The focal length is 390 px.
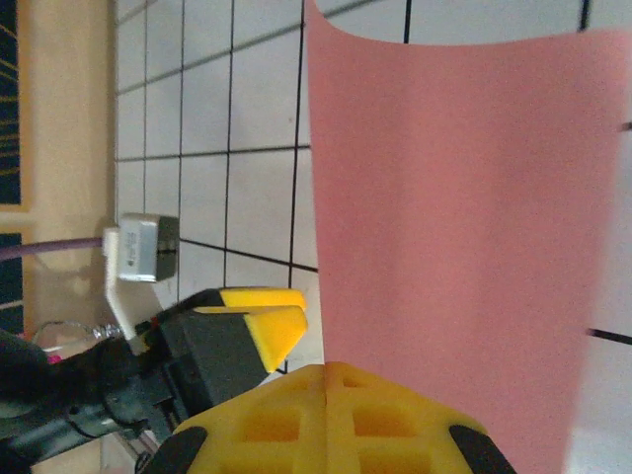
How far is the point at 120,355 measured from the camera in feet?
0.746

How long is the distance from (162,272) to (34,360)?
0.276ft

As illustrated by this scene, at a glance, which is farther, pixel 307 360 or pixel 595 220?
pixel 307 360

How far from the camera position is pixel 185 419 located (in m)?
0.209

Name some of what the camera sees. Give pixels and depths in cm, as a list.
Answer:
- pink paper (454, 228): 23.7 cm

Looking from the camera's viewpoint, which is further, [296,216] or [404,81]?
[296,216]

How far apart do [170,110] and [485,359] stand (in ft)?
1.447

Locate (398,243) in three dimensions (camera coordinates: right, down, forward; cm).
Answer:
(5.5, 0.1, 26.1)

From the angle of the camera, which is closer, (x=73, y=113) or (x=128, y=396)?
(x=128, y=396)

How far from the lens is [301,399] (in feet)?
0.239

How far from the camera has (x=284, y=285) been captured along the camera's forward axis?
347mm

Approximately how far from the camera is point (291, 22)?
327 mm

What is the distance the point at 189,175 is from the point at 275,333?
29.9 cm

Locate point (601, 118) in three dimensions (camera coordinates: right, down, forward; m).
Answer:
(0.138, -0.059, 0.186)

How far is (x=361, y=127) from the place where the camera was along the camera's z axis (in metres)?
0.275

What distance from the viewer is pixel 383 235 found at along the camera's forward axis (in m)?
0.268

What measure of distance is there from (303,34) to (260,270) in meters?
0.209

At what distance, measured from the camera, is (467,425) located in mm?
63
